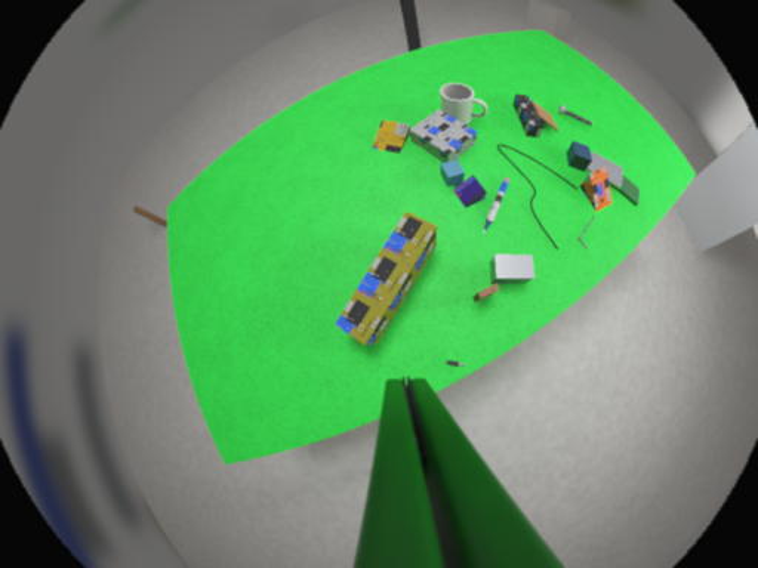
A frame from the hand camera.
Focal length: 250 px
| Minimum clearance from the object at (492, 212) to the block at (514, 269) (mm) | 53 |
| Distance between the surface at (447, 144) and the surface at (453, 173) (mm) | 76 |
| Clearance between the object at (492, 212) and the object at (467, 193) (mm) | 19 |
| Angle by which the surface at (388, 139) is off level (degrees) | 23 |
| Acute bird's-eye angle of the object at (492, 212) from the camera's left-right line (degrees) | 59 |
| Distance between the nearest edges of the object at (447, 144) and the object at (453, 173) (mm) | 14 |
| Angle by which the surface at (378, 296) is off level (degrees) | 0 |
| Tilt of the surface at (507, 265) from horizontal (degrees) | 0 |
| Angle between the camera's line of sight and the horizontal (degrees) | 73 |
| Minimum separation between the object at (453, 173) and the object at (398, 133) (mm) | 106 |
